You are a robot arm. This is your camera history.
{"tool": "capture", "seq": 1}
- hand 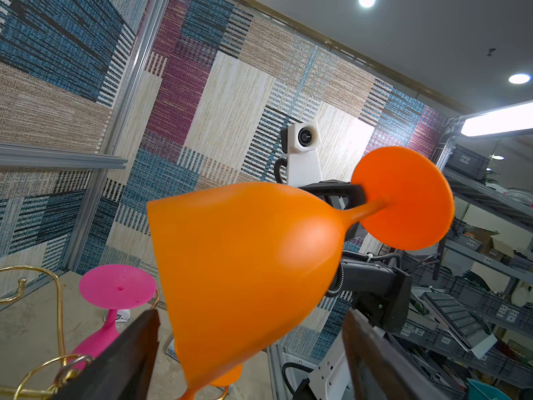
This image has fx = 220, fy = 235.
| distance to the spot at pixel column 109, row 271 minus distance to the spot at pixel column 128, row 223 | -482 mm. |
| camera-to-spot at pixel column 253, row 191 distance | 112 mm. |
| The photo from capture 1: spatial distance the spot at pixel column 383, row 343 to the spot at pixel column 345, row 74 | 803 mm. |
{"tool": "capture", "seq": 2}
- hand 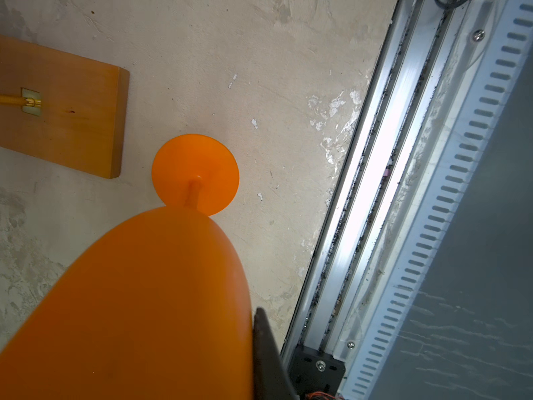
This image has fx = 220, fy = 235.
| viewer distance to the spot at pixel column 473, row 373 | 318 mm. |
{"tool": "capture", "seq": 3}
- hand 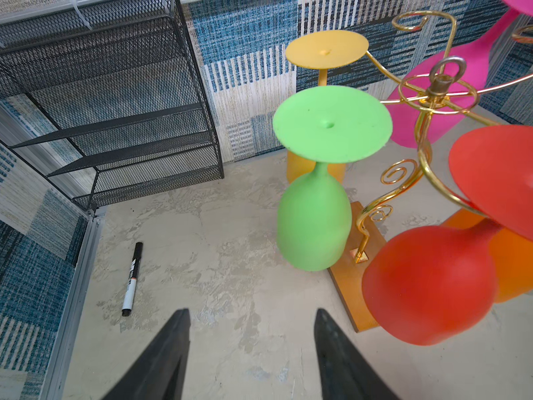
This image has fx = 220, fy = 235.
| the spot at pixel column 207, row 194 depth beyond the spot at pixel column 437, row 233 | 410 mm. |
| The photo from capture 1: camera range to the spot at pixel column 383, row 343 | 80 mm. |
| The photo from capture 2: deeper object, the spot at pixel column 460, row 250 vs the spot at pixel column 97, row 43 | The spot at pixel column 460, row 250. |
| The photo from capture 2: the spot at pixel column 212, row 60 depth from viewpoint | 241 mm. |
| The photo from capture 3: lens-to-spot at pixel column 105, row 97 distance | 456 mm. |
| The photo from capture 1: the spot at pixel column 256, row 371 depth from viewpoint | 688 mm. |
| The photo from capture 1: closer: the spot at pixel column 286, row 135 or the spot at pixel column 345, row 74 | The spot at pixel column 286, row 135. |
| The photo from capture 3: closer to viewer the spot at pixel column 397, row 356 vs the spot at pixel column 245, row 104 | The spot at pixel column 397, row 356. |
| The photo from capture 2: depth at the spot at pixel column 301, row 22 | 231 mm. |
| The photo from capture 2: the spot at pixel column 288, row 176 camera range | 269 mm. |
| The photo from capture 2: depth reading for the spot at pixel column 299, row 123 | 255 mm. |
